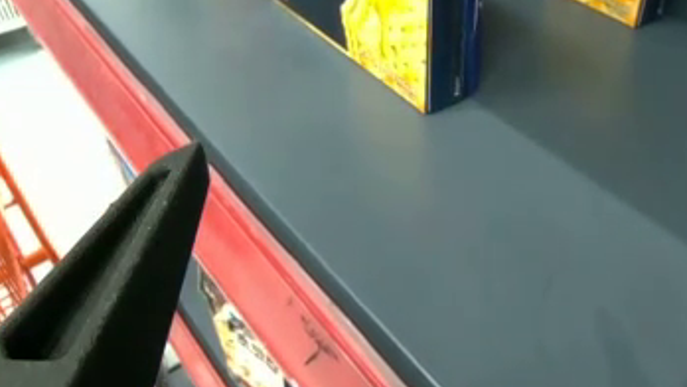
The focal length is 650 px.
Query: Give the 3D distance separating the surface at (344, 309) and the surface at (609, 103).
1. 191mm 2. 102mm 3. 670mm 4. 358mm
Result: 1.
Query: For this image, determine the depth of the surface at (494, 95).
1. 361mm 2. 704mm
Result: 1.
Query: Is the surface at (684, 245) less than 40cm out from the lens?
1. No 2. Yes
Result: 2.
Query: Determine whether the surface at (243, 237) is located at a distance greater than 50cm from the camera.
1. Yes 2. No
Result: 2.
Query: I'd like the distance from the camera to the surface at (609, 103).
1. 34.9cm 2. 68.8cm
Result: 1.
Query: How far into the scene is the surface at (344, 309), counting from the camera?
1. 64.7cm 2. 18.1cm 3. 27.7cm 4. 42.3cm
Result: 3.
